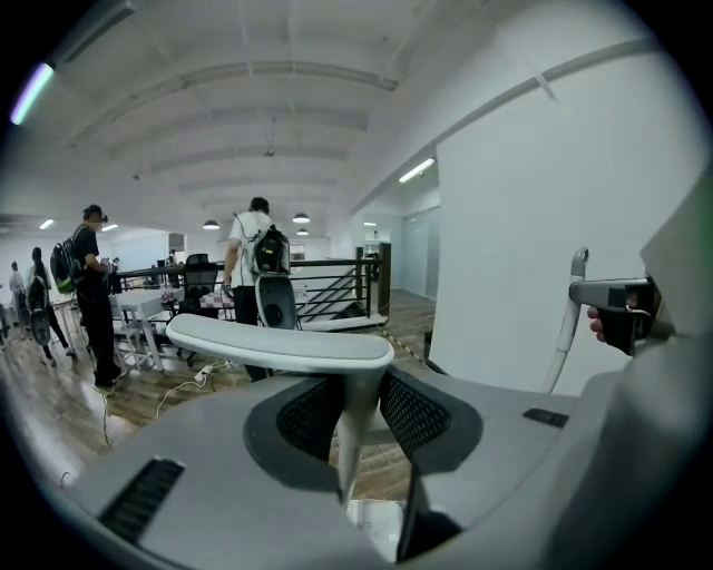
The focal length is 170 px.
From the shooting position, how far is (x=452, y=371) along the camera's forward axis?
1210mm

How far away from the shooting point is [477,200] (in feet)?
3.07

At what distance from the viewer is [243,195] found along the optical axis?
4218 millimetres

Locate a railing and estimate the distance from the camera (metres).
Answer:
[323,285], 2.454 metres

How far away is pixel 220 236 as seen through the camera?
484.9cm

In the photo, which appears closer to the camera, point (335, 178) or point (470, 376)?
point (470, 376)

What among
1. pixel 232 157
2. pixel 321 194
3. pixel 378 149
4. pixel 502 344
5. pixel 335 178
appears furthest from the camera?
pixel 321 194

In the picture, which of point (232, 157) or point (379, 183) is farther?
point (232, 157)

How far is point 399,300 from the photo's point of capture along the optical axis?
12.674 ft

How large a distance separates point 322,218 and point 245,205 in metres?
2.58

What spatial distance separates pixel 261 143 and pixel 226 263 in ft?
10.02

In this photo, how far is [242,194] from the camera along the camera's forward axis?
4.16 metres

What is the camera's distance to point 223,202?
4.13 m

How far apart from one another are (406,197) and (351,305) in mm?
3477

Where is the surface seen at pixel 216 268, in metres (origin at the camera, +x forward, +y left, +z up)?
(1.645, 1.685, 0.187)

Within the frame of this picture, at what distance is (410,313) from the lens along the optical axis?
9.896 feet

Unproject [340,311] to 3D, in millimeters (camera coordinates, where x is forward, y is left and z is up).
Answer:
(2693, 299, -433)

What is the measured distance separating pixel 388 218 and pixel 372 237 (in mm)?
734
